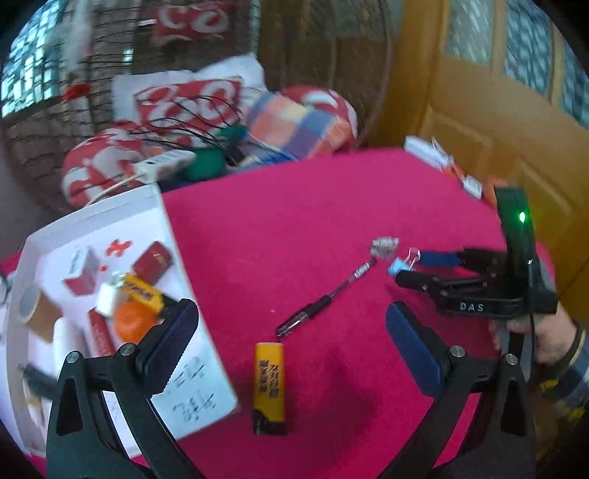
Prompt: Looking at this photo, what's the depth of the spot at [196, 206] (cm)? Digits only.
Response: 30.1

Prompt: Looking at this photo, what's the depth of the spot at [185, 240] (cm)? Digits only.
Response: 25.4

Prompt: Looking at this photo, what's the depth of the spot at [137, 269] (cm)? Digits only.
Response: 18.3

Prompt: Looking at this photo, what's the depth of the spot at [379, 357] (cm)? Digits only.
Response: 17.6

